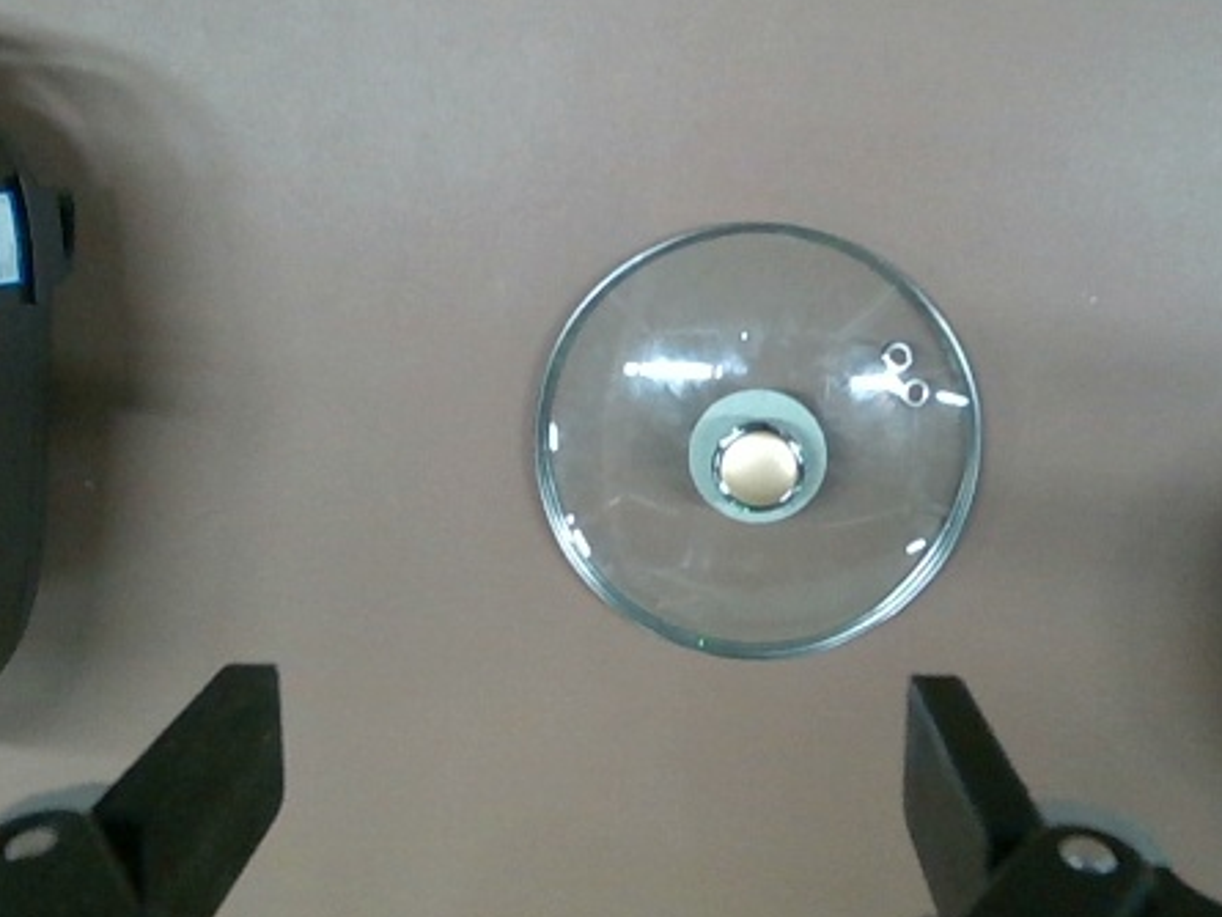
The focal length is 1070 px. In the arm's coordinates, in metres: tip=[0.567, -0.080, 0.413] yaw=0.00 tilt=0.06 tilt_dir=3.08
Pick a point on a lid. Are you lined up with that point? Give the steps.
Lid: pixel (759, 421)
Spot straight below the gripper: (688, 380)
Gap right in the image ≈ 0.036 m
Gap up in the image ≈ -0.016 m
Image right, in the arm's axes = (cos(yaw), sin(yaw)) = (cos(0.00), sin(0.00)) = (1.000, 0.000)
Image up, in the arm's axes = (-sin(yaw), cos(yaw)) = (0.000, 1.000)
Move = gap right × image right + gap up × image up = 0.036 × (1.000, 0.000) + (-0.016) × (0.000, 1.000) = (0.036, -0.016) m
Target = tip + move = (0.567, -0.080) + (0.036, -0.016) = (0.603, -0.096) m
Distance to move = √(0.036² + (-0.016)²) = 0.039 m
Lined up (within 0.02 m)? 0.039 ≥ 0.02, so no
